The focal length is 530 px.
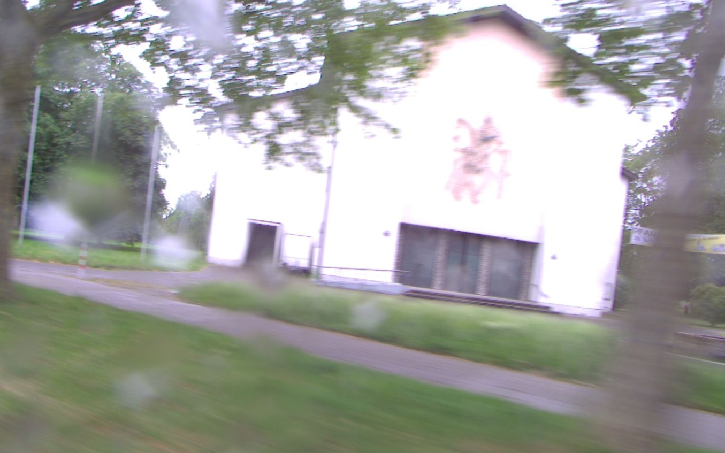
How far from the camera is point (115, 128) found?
31213 mm

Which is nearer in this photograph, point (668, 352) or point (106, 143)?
point (668, 352)

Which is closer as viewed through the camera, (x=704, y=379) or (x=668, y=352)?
(x=668, y=352)

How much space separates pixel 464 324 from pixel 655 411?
7.93 meters

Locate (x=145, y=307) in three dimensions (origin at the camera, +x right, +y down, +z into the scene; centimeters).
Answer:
(-441, 158, 1043)

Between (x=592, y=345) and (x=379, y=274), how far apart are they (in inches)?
701

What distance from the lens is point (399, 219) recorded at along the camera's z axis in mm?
27473

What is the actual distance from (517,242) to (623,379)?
26.8 metres

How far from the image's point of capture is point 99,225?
3013 centimetres

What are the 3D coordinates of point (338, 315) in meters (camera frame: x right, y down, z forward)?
(-0.53, 1.84, 11.21)

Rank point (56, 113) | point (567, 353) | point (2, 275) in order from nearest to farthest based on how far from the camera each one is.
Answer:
point (2, 275) → point (567, 353) → point (56, 113)

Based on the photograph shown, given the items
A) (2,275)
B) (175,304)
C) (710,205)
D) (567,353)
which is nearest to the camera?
(710,205)

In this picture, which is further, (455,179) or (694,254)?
(455,179)

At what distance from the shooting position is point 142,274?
782 inches

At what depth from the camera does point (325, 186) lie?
30.3 m

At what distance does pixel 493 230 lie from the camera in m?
28.8

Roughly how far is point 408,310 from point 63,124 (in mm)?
29184

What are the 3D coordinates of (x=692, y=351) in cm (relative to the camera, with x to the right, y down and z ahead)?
(218, 80, 355)

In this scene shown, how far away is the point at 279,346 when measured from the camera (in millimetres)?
7662

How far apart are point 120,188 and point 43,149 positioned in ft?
20.9

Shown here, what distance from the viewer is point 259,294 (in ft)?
44.0

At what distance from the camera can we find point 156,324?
831 cm

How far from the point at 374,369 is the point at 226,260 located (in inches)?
1104
